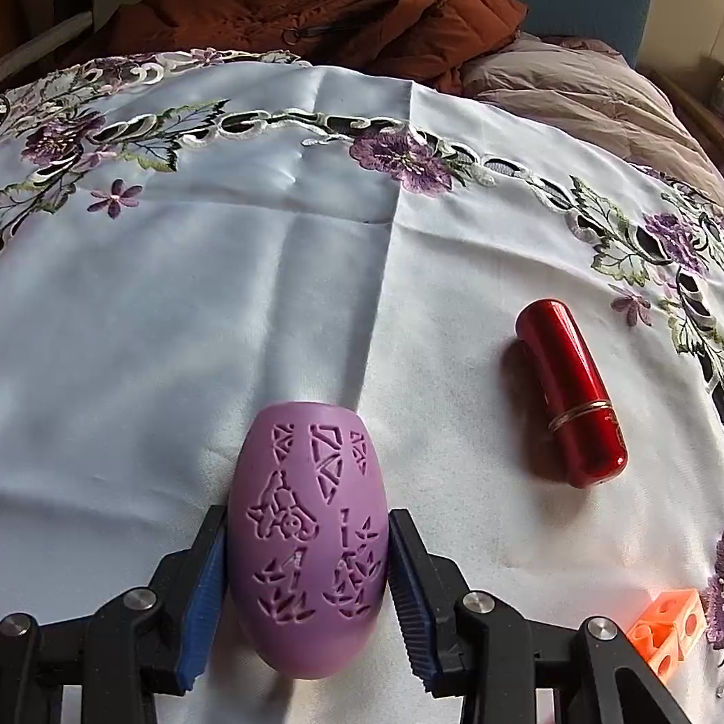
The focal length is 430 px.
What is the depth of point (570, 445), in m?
0.127
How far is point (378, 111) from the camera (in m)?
0.228
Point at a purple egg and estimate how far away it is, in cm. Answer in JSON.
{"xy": [311, 547], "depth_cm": 9.6}
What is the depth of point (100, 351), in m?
0.145
